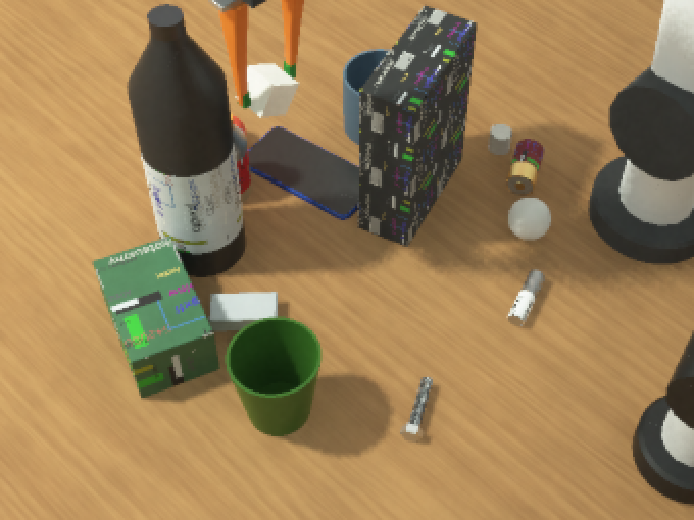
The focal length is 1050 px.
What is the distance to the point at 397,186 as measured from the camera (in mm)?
1076

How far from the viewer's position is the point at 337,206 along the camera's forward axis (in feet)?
3.84

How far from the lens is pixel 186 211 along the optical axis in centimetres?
103.8

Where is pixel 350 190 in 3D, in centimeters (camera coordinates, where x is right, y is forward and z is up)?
(0.4, 118.5, 7.9)

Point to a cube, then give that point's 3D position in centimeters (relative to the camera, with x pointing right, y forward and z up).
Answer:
(270,90), at (-6.6, 92.3, 14.9)

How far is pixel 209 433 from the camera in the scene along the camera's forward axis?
1.01 meters

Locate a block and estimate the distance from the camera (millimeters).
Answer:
(241,308), 1072 millimeters

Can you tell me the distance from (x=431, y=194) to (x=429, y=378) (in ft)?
0.75

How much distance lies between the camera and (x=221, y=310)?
3.512ft

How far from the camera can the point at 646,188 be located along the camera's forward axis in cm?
108.6

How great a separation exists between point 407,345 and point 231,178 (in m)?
0.24

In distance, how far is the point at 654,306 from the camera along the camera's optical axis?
3.583 ft

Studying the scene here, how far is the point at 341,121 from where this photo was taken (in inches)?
49.80

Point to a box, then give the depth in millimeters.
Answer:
[413, 123], 996 millimeters

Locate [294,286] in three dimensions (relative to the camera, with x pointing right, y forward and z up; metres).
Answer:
(-0.053, 1.113, -0.027)
